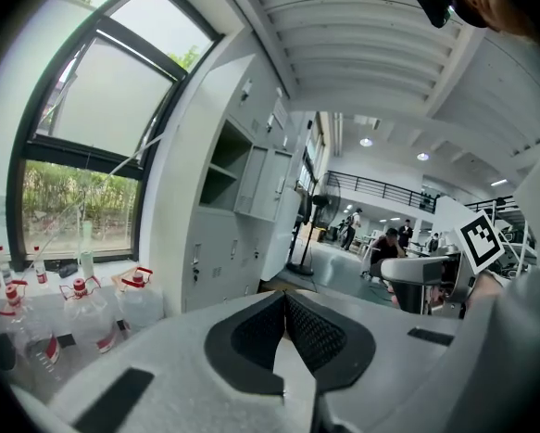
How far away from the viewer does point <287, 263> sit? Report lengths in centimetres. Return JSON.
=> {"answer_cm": 195.7}
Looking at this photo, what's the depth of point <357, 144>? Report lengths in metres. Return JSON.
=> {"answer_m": 5.268}
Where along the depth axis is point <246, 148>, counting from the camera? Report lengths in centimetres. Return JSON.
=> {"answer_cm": 82.6}
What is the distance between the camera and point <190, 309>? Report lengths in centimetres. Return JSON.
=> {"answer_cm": 62.3}
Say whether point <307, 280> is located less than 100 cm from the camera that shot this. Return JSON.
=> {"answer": false}
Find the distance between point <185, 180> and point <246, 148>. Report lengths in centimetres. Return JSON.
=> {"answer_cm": 42.1}
